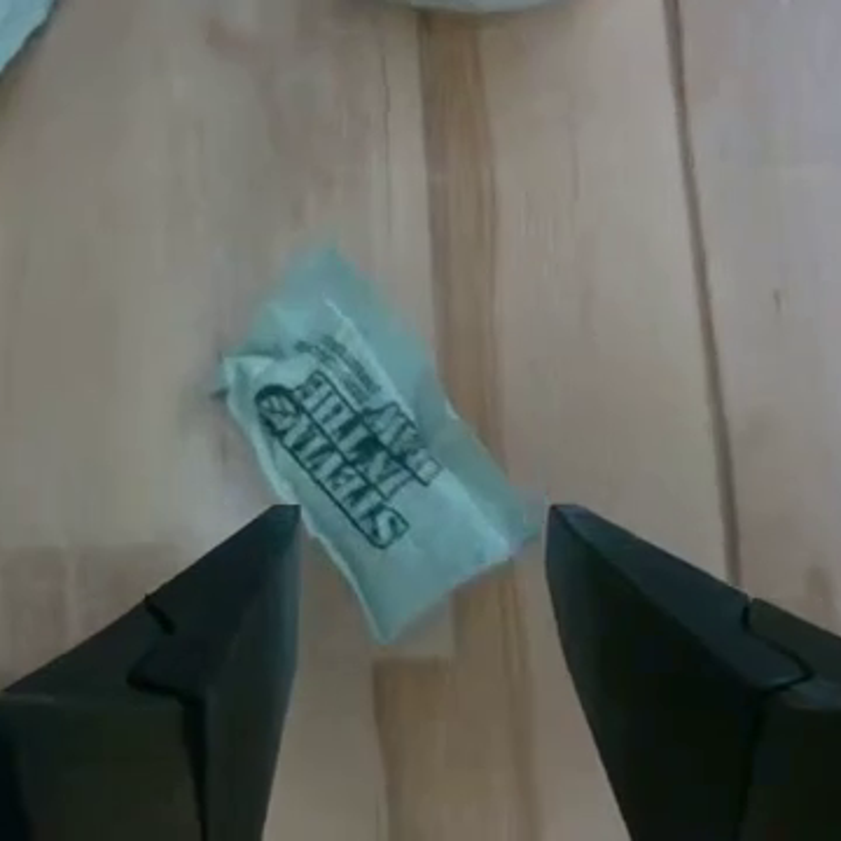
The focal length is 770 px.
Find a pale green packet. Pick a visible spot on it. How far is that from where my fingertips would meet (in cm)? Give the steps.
Where the fingertips would meet: pixel (443, 547), depth ~ 10.9 cm
Pale green packet: pixel (370, 454), depth ~ 11.9 cm
Forward = object depth - fingertip depth = 11.9 - 10.9 = 1.0 cm
Right of the fingertips ~ -1.0 cm
Down from the fingertips ~ -1.3 cm
Straight-line distance = sqrt(forward**2 + right**2 + down**2) = sqrt(1.0**2 + (-1.0)**2 + (-1.3)**2) = 1.9 cm
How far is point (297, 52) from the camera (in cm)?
13.3
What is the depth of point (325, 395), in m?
0.12
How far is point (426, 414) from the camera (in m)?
0.12
